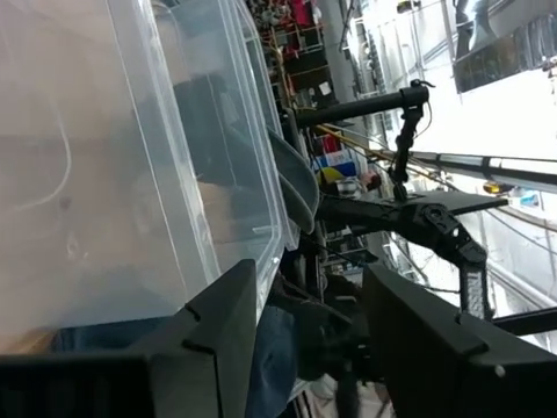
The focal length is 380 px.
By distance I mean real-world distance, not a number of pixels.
straight-line distance the spot at (231, 307) to the spot at (180, 245) - 4 centimetres
the spot at (231, 307) depth - 7 centimetres
depth reading for the spot at (320, 115) - 115 centimetres
lens-to-spot at (180, 245) distance - 11 centimetres
line length the spot at (320, 115) to the spot at (410, 380) - 113 centimetres
the spot at (450, 391)–the spot at (73, 211) distance - 23 centimetres
